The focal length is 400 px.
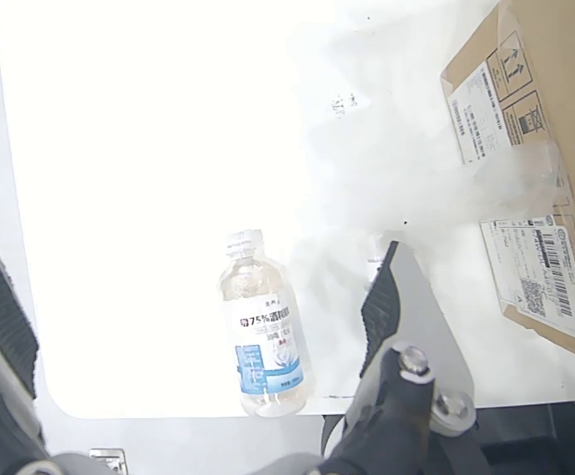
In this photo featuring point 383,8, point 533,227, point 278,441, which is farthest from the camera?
point 278,441

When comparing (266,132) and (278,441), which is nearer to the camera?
(266,132)

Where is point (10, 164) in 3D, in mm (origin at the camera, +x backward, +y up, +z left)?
(-1084, 229, 857)

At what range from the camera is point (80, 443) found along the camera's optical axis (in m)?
1.101

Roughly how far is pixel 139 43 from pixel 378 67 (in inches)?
10.32

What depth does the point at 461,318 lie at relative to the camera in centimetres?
42.7

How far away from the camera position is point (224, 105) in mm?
428

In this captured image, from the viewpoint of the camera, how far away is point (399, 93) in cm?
41.7

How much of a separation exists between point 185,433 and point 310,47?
1.044 m

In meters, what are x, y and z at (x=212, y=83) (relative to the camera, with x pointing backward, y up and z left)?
(-0.428, 0.170, 0.080)

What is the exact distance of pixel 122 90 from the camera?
1.423 feet

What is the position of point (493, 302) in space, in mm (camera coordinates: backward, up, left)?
(-424, -61, -191)

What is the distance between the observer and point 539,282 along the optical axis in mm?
321

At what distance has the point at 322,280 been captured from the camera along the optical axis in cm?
43.3

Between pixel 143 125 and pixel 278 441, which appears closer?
pixel 143 125

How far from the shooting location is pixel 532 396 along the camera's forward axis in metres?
0.427

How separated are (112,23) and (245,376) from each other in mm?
422

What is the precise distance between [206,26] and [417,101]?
233 mm

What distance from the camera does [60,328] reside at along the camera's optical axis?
45.7 cm

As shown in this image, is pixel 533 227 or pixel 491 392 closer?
pixel 533 227

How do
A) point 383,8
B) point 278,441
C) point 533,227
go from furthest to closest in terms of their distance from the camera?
point 278,441
point 383,8
point 533,227

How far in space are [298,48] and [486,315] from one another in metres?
0.320

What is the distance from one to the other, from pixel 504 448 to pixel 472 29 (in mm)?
738
